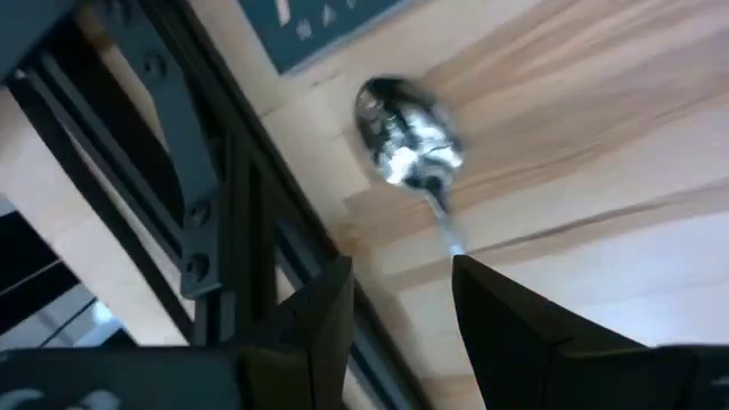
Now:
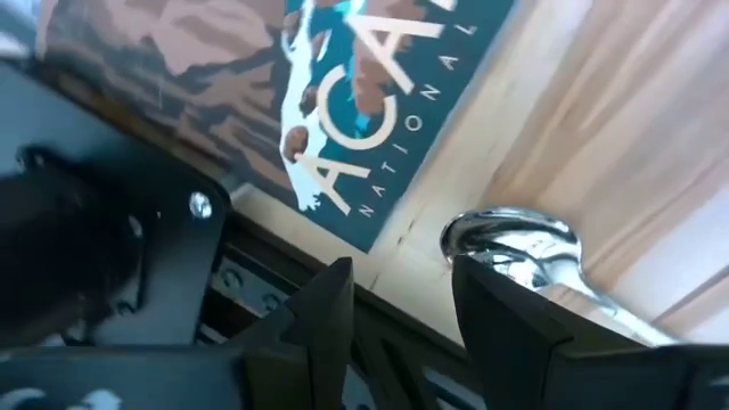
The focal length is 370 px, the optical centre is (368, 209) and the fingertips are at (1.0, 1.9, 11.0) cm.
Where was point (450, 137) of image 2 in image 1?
[420, 6]
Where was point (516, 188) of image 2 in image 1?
[449, 87]
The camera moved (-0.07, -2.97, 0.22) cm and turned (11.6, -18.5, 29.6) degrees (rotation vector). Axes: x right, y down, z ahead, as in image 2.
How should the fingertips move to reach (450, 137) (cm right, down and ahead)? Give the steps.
In image 1: (420, 6)
Lens distortion: small
With the camera's turn undone = (420, 6) rotated by (-11.6, 18.5, -29.6) degrees = (446, 56)
Shift in y = 56 - 137 = -81 px
Pixels from centre = 56 - 209 = -153 px
Depth = (focal length * move down - pixels from centre * move ahead) / shift = (370 * (-2.97) - (-153) * 0.22) / (-81) = (-1098.9 - (-33.66)) / (-81) = -1065.24 / (-81) = 13.2 cm
Right of the camera = (x - centre x) * depth / focal length = (450 - 368) * 13.2 / 370 = 2.9 cm
Down from the camera = (y - centre y) * depth / focal length = (137 - 209) * 13.2 / 370 = -2.6 cm
Offset = (right, down, depth) - fingertips = (2.9, -2.6, 13.2) - (1.0, 1.9, 11.0) = (1.9, -4.5, 2.2) cm
Between the fingers? no
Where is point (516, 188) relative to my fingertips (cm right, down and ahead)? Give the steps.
In image 1: (449, 87)
Lens distortion: small
With the camera's turn undone = (449, 87) rotated by (-11.6, 18.5, -29.6) degrees = (515, 100)
Shift in y = 100 - 188 = -88 px
Pixels from centre = 100 - 209 = -109 px
Depth = (focal length * move down - pixels from centre * move ahead) / shift = (370 * (-2.97) - (-109) * 0.22) / (-88) = (-1098.9 - (-23.98)) / (-88) = -1074.92 / (-88) = 12.2 cm
Right of the camera = (x - centre x) * depth / focal length = (516 - 368) * 12.2 / 370 = 4.9 cm
Down from the camera = (y - centre y) * depth / focal length = (188 - 209) * 12.2 / 370 = -0.7 cm
Offset = (right, down, depth) - fingertips = (4.9, -0.7, 12.2) - (1.0, 1.9, 11.0) = (3.9, -2.6, 1.2) cm
Between the fingers? no
